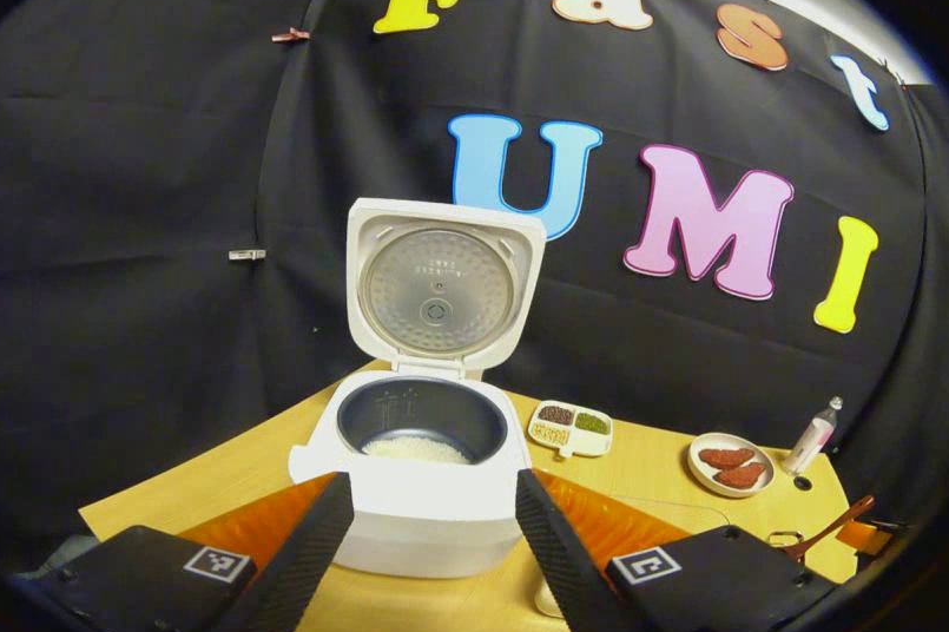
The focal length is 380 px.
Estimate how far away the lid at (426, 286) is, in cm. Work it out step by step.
Physical span ≈ 23.9 cm
Edges: (346, 279), (530, 297)
Span in pixels = √((530 − 346)² + (297 − 279)²) = 185 px
Distance = focal length × physical span ÷ span in pixels = 380 × 23.9 ÷ 185 = 49.1 cm
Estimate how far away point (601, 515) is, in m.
0.099
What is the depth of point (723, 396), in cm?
61.6
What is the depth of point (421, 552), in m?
0.263
